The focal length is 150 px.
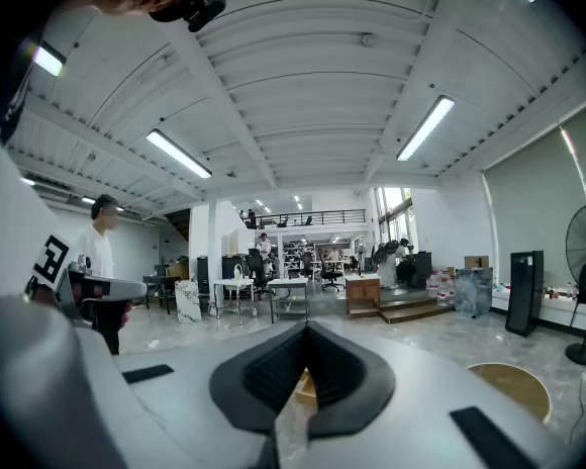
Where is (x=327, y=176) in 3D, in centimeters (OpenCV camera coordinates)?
(73.0, -125.4, 313.2)

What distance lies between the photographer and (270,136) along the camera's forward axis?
6.757 feet

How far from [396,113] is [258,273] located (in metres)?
3.712

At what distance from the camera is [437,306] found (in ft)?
6.406

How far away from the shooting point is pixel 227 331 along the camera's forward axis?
2310mm

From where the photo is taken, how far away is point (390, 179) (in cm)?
290.6

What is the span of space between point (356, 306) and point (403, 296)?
1.066 metres

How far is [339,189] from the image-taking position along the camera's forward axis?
3201mm

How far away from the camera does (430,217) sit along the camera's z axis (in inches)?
124.69

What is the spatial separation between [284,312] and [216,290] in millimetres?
1642

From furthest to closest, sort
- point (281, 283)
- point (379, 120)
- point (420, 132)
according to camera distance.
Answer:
point (281, 283), point (379, 120), point (420, 132)

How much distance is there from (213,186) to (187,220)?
2050 mm

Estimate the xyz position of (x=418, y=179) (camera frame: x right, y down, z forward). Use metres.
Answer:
(2.867, -1.335, 2.796)

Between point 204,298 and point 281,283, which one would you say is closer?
point 281,283

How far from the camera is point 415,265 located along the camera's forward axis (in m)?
2.897

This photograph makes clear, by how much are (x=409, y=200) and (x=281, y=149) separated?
4.691 m

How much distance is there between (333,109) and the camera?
5.118ft

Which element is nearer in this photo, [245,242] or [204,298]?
[204,298]

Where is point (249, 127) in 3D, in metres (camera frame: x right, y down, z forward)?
(-0.612, -1.449, 1.850)

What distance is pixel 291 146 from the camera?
227.8cm

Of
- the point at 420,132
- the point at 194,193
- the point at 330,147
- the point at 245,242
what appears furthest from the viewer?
the point at 245,242

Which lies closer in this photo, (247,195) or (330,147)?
(330,147)

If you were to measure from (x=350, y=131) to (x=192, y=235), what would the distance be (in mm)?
4279
